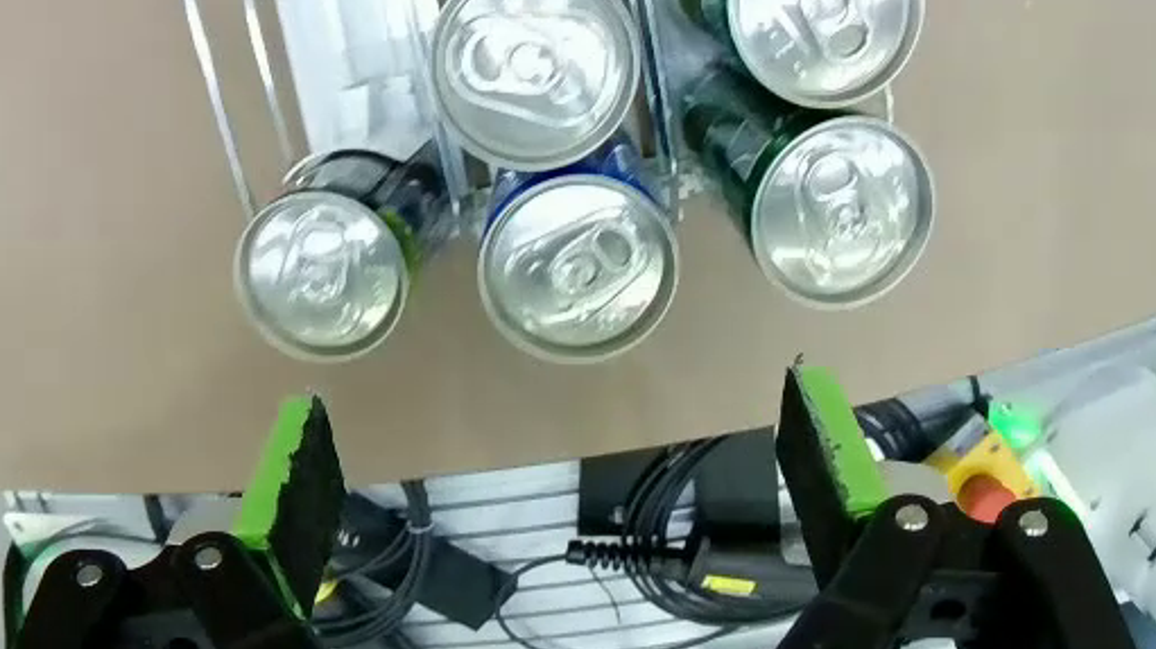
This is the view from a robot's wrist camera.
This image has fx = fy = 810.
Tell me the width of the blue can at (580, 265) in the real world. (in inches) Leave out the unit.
2.0
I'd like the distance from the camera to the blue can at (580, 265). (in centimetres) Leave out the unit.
21.1
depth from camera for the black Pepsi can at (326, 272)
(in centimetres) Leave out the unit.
23.2
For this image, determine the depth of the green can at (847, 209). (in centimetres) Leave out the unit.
20.3
